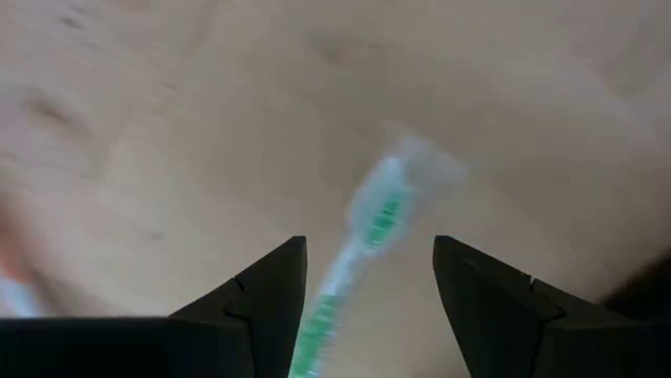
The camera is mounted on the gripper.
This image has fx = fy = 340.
Input: Would the green-handled toothbrush @ (373,227) remain out ahead of the end effector after it moves 5.1 cm forward?
Output: No.
